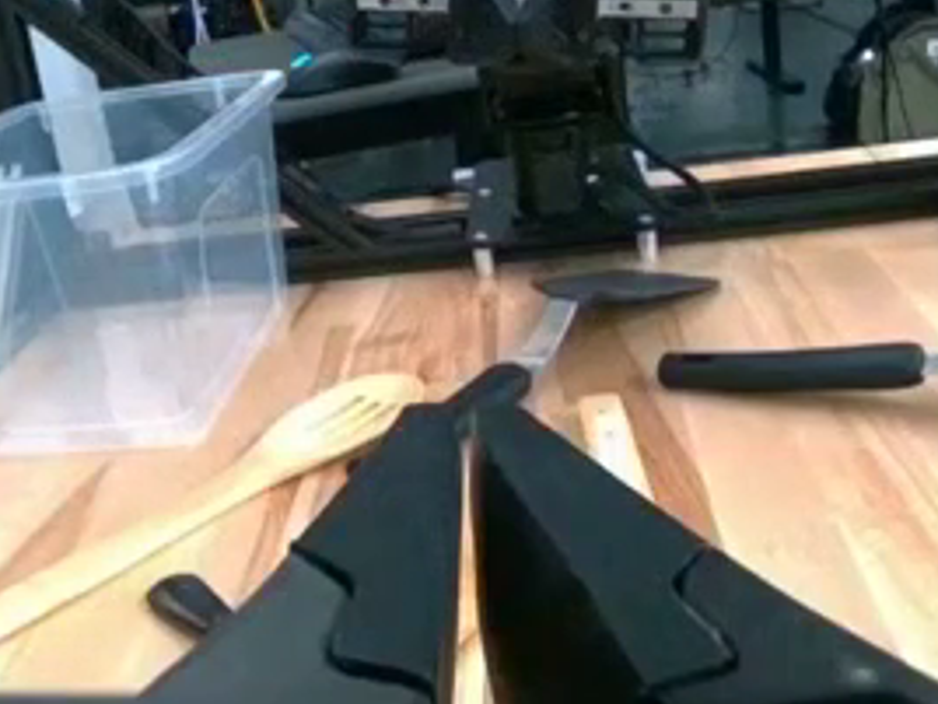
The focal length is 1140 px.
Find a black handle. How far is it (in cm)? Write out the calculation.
Position in the image: (855, 366)
Opposite edges: (659, 376), (921, 364)
Apparent span = sqrt((921 - 659)^2 + (376 - 364)^2) = 262 px
Physical span: about 11.6 cm
Depth = focal length * physical span / apparent span = 1140 * 11.6 / 262 = 50.5 cm
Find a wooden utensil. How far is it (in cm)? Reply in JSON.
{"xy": [327, 429], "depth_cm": 56.2}
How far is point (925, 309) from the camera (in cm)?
59.6
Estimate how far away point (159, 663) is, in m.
0.410
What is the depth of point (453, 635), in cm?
6.7
